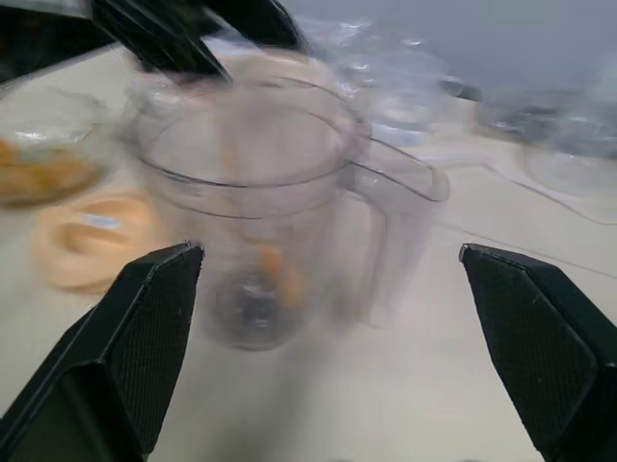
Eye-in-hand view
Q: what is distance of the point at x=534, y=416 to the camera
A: 7.1 centimetres.
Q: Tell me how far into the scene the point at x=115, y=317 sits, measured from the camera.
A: 6.2 centimetres.
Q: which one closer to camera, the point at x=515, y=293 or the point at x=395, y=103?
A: The point at x=515, y=293.
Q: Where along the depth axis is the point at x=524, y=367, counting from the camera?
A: 7.4 centimetres.
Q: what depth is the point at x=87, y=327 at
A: 6.0 centimetres.
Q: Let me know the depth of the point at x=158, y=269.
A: 7.4 centimetres.
